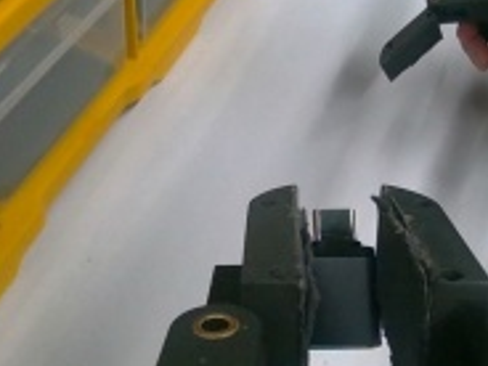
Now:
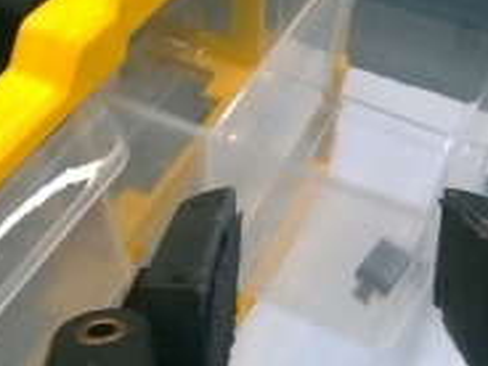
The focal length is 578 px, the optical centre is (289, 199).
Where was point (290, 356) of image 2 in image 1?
[176, 178]
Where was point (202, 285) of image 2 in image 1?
on the gripper
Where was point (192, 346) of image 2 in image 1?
on the gripper
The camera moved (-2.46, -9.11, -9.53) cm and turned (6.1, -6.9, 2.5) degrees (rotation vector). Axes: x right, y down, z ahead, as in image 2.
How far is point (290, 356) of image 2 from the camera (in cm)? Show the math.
Match in image 1: (176, 178)
Lens distortion: small
With the camera's turn undone = (176, 178) rotated by (-6.1, 6.9, -2.5) degrees = (247, 243)
Parallax in y = 243 - 356 = -113 px
Pixels from centre = 243 - 199 = 44 px
Depth = (focal length × move down - pixels from centre × move ahead) / parallax = (578 × (-9.11) - 44 × (-9.53)) / (-113) = (-5265.58 - (-419.32)) / (-113) = -4846.26 / (-113) = 42.9 cm
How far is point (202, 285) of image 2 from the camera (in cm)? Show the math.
Match in image 1: it moves with the camera, so can't triangulate
Estimated depth ≈ 7.5 cm
